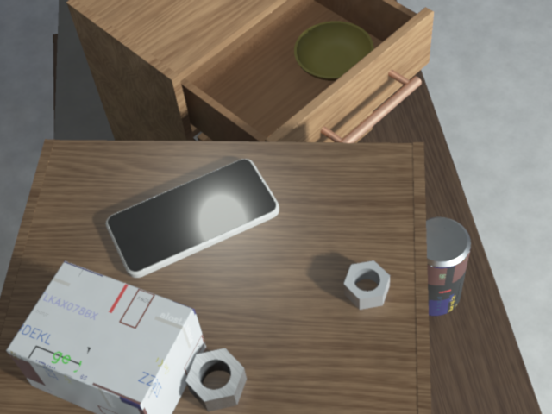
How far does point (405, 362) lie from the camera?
2.206ft

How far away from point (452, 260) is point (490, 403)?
17.2cm

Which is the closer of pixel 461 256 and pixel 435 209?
pixel 461 256

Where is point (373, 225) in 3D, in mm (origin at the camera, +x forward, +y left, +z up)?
(745, -82, -16)

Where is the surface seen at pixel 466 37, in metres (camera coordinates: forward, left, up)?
(2.252, -0.483, 0.430)

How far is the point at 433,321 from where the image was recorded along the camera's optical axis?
41.79 inches

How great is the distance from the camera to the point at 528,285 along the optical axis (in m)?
1.834

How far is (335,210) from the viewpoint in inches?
29.80

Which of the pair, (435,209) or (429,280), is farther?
(435,209)

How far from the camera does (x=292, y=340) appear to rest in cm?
69.0

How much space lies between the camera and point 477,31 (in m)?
2.261

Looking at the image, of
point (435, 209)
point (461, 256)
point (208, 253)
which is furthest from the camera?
point (435, 209)

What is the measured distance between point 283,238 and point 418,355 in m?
0.152

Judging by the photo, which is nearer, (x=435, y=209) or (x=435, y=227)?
(x=435, y=227)

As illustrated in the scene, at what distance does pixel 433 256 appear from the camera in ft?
3.186

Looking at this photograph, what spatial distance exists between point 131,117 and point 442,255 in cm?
41.7

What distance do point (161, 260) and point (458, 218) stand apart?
20.80 inches

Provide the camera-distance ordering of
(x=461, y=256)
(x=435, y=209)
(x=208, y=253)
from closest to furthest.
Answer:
(x=208, y=253) → (x=461, y=256) → (x=435, y=209)

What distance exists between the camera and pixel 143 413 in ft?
1.999

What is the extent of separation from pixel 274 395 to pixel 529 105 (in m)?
1.610

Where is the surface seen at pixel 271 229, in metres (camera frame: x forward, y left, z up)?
(0.750, 0.004, -0.019)

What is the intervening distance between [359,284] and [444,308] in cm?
36.3

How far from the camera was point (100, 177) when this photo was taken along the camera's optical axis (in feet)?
2.614
